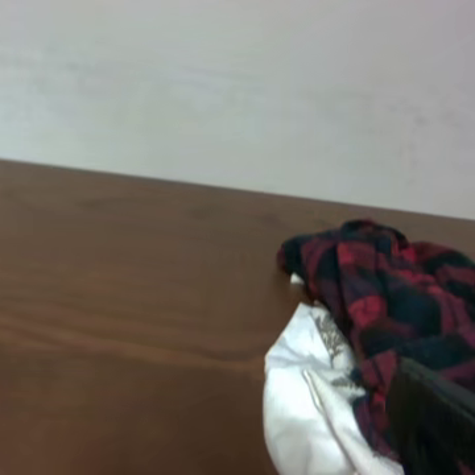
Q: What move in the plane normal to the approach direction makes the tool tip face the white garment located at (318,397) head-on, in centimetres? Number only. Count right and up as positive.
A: (9, -14)
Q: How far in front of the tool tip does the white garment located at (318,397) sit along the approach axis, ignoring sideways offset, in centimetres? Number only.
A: 14
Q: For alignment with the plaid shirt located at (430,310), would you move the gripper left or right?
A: right
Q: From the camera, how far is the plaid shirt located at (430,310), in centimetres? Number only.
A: 29
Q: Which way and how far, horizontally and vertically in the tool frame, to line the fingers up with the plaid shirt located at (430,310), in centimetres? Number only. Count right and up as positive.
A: (17, -10)
